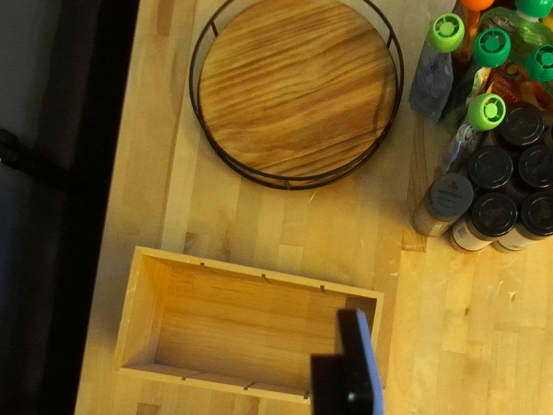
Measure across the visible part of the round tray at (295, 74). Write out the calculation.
Actual size ≈ 24.9 cm
Edges: (189, 92), (401, 92)
Size in pixels = 401 - 189 = 212 px
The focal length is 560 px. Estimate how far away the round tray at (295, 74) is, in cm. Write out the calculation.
Distance = focal length * actual size / size in pixels = 560 * 24.9 / 212 = 65.8 cm
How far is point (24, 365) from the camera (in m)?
0.786
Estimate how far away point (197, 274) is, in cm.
63.5
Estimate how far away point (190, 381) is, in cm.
54.7
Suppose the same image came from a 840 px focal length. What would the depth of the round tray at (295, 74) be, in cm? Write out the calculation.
Distance = focal length * actual size / size in pixels = 840 * 24.9 / 212 = 98.7 cm
